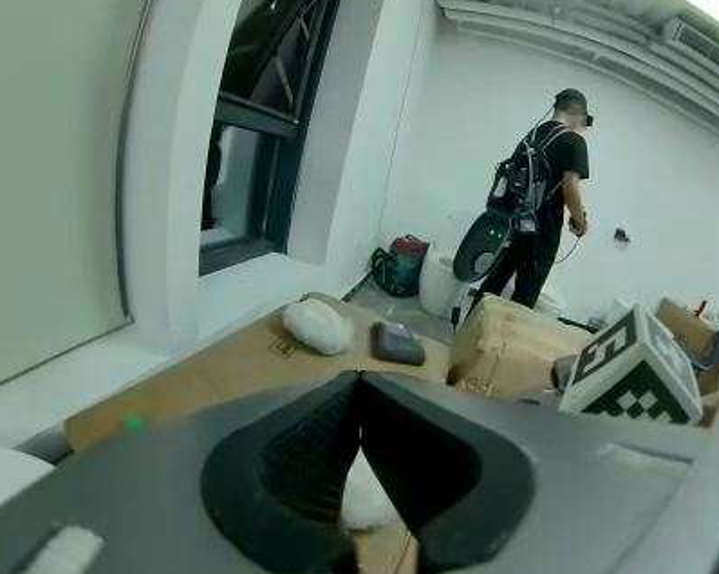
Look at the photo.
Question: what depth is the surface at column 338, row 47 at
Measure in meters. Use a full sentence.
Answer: Along the camera's viewing axis, the surface at column 338, row 47 is 0.953 meters out.

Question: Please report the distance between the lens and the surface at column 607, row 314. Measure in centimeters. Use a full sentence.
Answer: The z-distance from the camera to the surface at column 607, row 314 is 208.1 centimeters.

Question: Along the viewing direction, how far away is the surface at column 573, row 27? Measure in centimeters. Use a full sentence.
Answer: Relative to the camera, the surface at column 573, row 27 sits at a depth of 118.7 centimeters.

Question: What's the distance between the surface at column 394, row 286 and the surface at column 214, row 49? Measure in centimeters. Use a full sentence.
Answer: The actual distance between the surface at column 394, row 286 and the surface at column 214, row 49 is close to 212.7 centimeters.

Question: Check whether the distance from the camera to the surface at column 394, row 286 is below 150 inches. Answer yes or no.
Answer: yes

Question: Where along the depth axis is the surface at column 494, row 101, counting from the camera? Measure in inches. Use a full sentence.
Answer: The surface at column 494, row 101 is at a depth of 75.9 inches.

